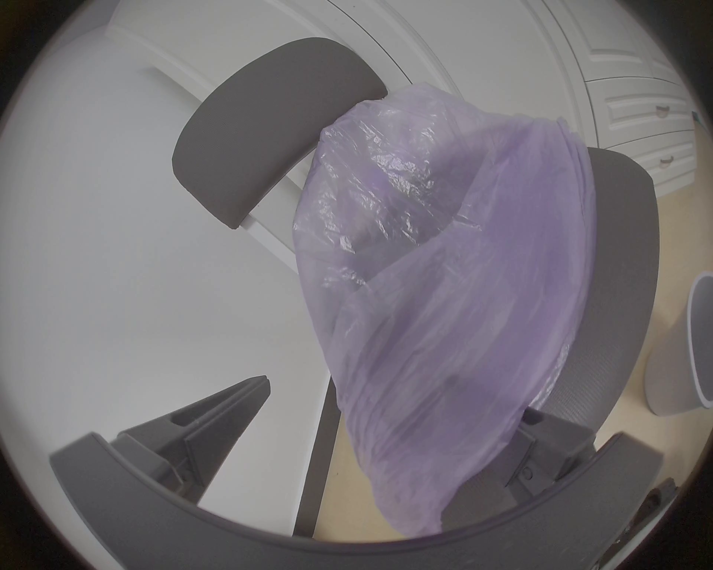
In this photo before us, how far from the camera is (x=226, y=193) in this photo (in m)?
0.240

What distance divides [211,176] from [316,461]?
2.681 ft

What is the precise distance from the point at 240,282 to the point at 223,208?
0.343m

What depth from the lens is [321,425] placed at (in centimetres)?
57.8

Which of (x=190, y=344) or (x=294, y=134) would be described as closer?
(x=294, y=134)

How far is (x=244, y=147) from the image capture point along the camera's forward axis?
0.737ft

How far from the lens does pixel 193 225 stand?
0.456 m

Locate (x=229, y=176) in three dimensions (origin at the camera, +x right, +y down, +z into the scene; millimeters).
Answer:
(-190, -164, 233)

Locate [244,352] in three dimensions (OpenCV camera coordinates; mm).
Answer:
(-309, 185, 472)

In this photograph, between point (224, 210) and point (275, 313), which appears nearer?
point (224, 210)

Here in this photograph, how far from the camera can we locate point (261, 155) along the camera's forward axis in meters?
0.238

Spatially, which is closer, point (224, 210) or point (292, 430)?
point (224, 210)

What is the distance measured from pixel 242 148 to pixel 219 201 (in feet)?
0.289

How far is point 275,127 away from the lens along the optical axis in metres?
0.229

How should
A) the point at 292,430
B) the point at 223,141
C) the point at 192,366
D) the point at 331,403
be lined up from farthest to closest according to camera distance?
the point at 331,403 → the point at 292,430 → the point at 192,366 → the point at 223,141

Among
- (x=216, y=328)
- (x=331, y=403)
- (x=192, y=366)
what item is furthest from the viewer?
(x=331, y=403)

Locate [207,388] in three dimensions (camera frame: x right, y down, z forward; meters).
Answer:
(-0.328, 0.225, 0.327)

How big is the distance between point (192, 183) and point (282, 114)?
175 millimetres

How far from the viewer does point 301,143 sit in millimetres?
255

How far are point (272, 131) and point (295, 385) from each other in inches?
25.83

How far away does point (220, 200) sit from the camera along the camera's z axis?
0.792 feet

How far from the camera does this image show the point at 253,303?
21.77 inches

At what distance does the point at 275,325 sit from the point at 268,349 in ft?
0.269
